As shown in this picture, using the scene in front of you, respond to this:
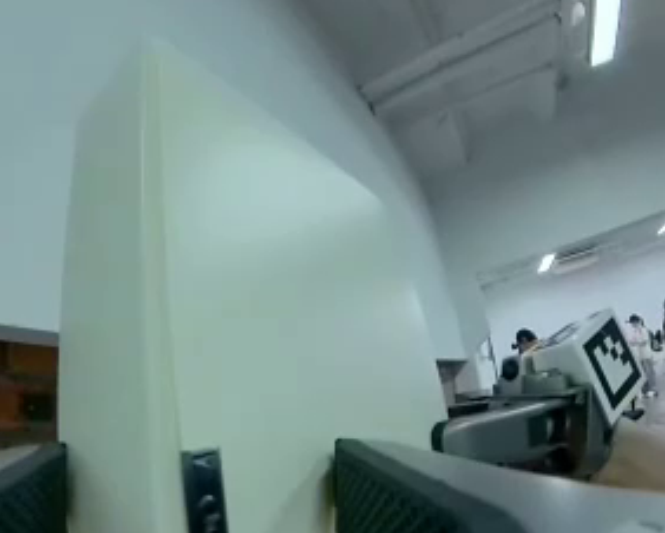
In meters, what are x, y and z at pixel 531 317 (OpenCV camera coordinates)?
(2.611, 0.628, 4.651)

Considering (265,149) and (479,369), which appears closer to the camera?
(265,149)

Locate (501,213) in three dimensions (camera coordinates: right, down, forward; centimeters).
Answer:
(166.1, -51.0, 355.5)

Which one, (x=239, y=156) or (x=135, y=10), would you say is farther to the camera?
(x=135, y=10)

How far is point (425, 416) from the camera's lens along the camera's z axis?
21.0cm

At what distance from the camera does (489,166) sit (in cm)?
367.6

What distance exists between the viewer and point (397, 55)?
2.271 m

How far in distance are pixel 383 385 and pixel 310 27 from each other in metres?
1.725

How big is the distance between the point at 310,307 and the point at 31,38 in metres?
0.353

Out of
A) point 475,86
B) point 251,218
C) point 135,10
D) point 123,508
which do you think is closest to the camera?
point 123,508

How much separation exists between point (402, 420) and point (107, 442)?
13.9 centimetres

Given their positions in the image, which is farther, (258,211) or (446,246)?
(446,246)

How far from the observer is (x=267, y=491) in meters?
0.099

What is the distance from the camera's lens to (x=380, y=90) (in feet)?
6.928

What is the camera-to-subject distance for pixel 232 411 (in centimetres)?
9.7

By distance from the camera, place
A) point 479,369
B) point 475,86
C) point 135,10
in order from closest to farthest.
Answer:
point 135,10 < point 475,86 < point 479,369

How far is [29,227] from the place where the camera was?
7.45 inches

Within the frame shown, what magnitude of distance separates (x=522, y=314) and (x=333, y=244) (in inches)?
204.83

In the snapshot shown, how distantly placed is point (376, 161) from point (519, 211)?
2445 millimetres

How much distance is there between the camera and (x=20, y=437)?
0.759 feet

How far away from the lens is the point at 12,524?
54 mm

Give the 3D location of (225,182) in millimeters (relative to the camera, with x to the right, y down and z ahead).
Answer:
(-36, -30, 119)

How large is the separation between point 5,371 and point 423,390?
0.363 meters
